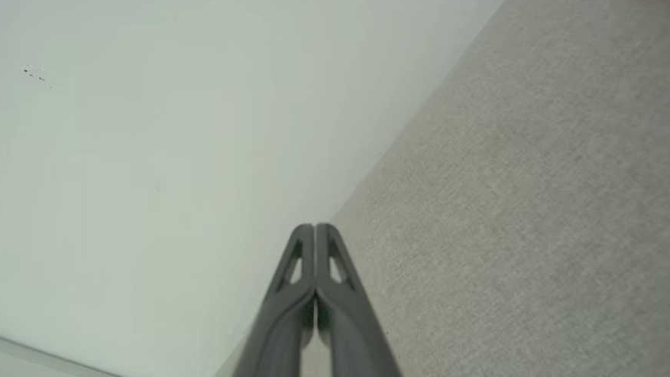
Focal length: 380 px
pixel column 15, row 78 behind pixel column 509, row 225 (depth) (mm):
364
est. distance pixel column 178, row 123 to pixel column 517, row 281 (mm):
592
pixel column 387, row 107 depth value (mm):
635
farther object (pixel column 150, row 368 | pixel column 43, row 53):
pixel column 150, row 368
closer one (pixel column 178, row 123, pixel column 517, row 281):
pixel column 517, row 281
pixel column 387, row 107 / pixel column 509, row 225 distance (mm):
440
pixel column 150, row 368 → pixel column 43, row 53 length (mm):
797
